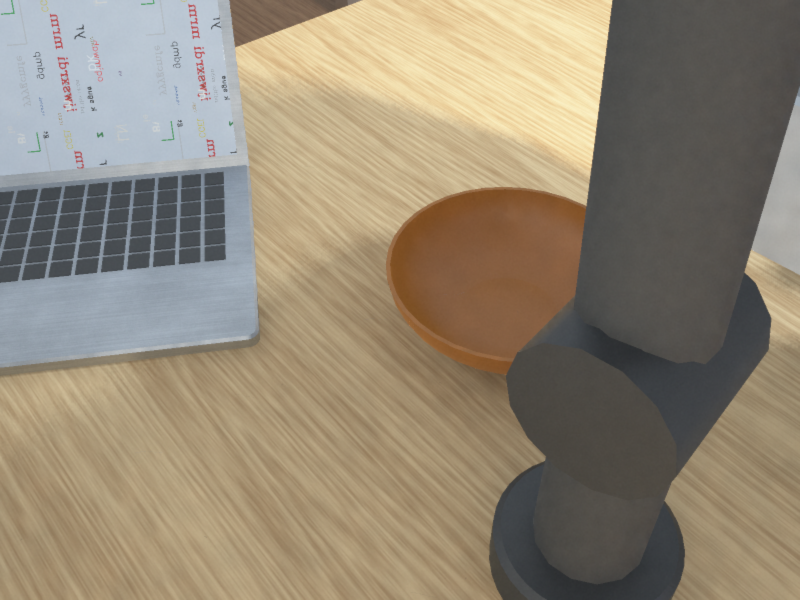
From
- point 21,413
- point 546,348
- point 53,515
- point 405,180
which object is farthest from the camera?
point 405,180

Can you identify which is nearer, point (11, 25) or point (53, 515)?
point (53, 515)

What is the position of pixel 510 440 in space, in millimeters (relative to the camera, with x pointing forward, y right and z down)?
(554, 71, 90)

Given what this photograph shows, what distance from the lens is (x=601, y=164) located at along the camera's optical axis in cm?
29.5

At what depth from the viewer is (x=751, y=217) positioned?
0.953ft

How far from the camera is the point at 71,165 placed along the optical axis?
72.3cm

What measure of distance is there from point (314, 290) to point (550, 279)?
17.7 cm

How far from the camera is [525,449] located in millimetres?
549

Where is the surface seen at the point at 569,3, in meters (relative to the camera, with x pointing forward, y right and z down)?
(0.982, 0.192, -0.335)

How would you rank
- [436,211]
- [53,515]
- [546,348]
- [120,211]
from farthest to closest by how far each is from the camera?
[120,211], [436,211], [53,515], [546,348]

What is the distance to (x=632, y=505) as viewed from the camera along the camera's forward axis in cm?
39.6

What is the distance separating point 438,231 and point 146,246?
0.224 m

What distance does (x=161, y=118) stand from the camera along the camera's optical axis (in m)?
0.723

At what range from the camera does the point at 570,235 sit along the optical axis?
65.5 centimetres

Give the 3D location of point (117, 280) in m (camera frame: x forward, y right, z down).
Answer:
(0.641, -0.209, -0.014)

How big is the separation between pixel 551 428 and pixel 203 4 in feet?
1.642

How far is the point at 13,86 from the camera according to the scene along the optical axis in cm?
70.1

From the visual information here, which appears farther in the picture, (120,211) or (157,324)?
(120,211)

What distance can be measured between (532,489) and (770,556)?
5.66 inches

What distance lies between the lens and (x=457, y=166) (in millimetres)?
762

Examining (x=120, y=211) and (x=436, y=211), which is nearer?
(x=436, y=211)

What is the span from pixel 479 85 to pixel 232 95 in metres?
0.258

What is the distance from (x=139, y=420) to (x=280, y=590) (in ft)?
0.513
